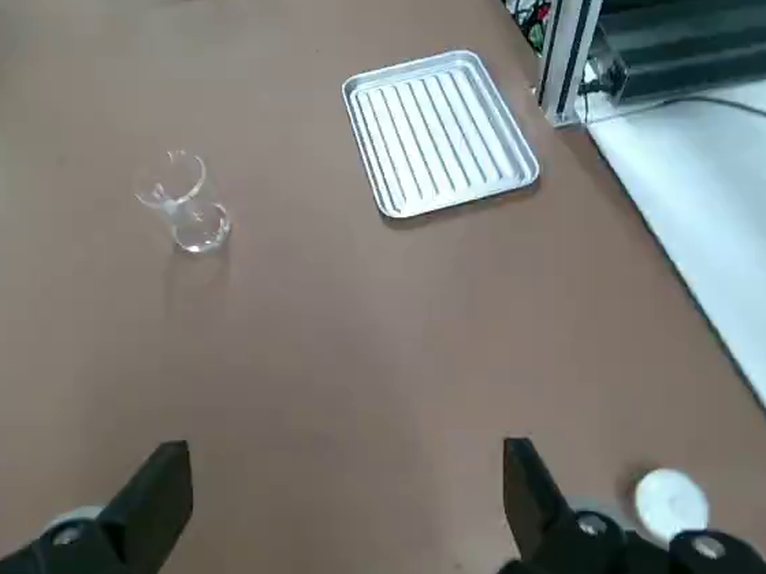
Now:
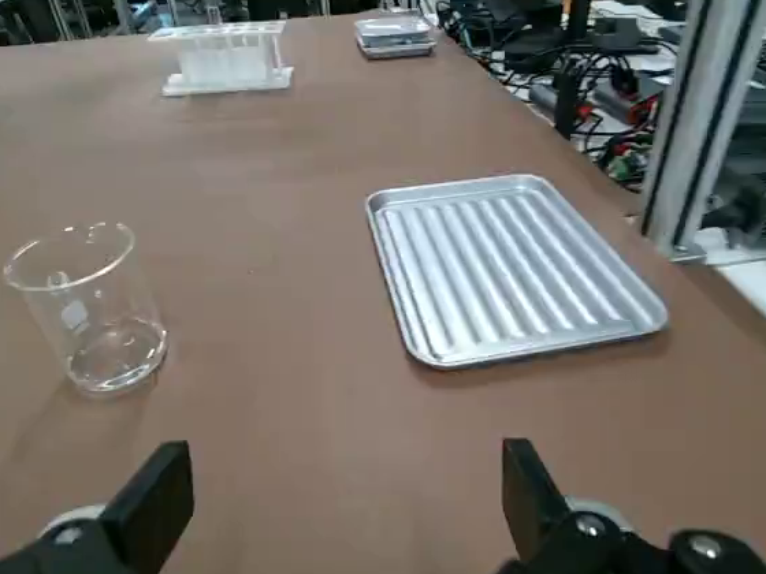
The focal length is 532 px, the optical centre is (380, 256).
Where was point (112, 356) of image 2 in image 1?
[199, 228]
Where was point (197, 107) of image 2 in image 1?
out of view
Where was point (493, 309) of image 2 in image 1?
[432, 173]
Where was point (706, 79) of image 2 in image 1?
[571, 7]
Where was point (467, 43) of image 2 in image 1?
out of view
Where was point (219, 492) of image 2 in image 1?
[284, 299]
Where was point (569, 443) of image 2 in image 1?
[470, 256]
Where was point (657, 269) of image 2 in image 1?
[543, 135]
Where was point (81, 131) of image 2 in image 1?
[83, 18]
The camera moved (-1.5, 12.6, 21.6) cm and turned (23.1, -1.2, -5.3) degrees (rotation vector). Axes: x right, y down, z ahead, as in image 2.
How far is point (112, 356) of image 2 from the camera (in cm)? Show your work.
Same point in image 1: (199, 228)
Lens distortion: small
With the camera's turn undone = (199, 228) rotated by (-23.1, 1.2, 5.3) degrees = (195, 432)
Shift in x = 195 - 112 = 83 px
Pixels from centre = 195 - 380 = -185 px
Depth = (focal length * move right - pixels from centre * move ahead) / shift = (532 * (-1.5) - (-185) * 21.6) / 83 = (-798 - (-3996)) / 83 = 3198 / 83 = 38.5 cm
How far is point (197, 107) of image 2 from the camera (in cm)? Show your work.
Same point in image 1: out of view, so can't triangulate
Depth: about 87.0 cm
